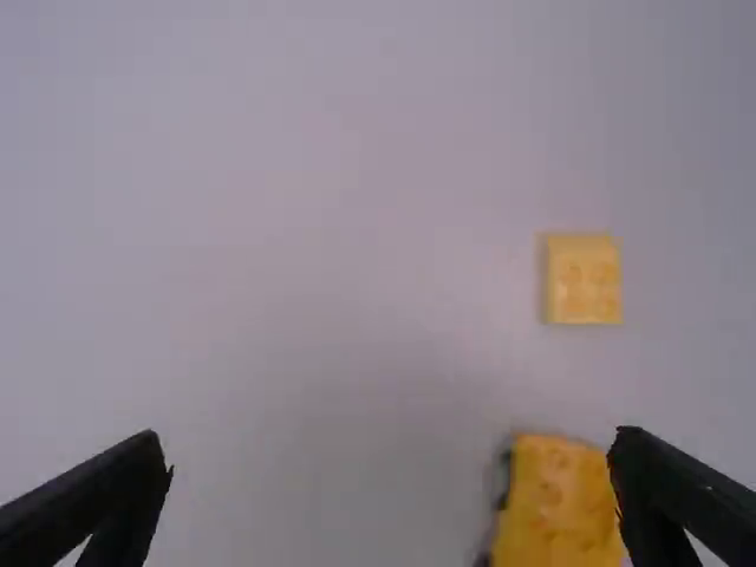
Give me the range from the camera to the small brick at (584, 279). 22.3 cm
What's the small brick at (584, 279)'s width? 3.9 cm
